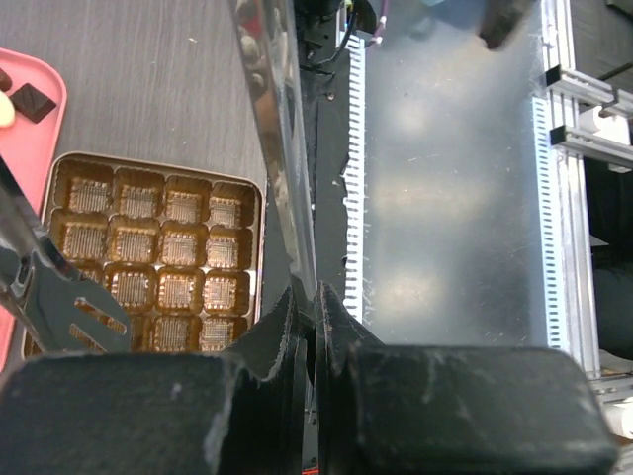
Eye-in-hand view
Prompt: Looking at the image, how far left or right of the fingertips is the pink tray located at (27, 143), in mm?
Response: 263 mm to the left

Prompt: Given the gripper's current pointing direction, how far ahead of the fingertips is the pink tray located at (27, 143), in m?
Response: 0.215 m

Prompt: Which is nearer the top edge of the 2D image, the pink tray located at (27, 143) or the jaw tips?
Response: the pink tray located at (27, 143)

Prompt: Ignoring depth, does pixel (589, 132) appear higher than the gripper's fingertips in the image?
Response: yes

